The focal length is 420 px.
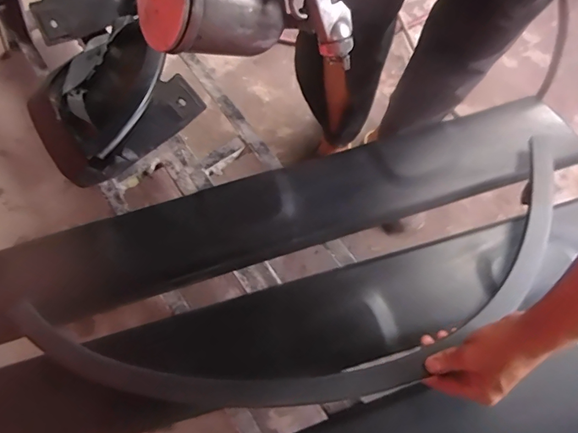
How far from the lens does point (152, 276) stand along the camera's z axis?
609 mm

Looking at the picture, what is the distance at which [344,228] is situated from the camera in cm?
62.5

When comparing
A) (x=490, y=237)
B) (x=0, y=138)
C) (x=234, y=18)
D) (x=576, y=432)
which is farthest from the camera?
(x=0, y=138)

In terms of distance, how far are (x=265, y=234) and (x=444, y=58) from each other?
37.5 centimetres

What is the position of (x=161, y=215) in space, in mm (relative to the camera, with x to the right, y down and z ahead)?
(-194, -1, 634)

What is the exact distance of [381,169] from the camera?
2.151ft

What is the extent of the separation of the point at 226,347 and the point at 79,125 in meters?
0.44

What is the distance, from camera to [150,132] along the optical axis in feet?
2.15

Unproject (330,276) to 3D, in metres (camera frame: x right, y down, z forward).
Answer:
(0.057, 0.084, 0.598)

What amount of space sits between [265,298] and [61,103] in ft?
1.50

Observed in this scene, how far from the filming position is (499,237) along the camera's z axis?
61.0 centimetres

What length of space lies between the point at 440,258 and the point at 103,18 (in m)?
0.70

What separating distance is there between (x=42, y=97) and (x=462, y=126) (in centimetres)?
68.5

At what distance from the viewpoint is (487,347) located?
0.44 metres

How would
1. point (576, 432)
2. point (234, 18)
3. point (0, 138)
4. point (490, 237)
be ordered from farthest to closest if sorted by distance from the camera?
point (0, 138)
point (490, 237)
point (576, 432)
point (234, 18)

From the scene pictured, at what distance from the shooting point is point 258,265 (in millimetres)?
622

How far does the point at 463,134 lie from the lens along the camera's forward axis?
2.228ft

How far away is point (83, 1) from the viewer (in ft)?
2.38

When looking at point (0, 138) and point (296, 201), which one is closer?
point (296, 201)

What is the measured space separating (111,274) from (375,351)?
384 millimetres

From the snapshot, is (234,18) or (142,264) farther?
(142,264)

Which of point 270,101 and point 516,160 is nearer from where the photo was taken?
point 516,160

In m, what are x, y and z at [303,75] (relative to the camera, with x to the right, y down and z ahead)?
(0.033, -0.336, 1.002)
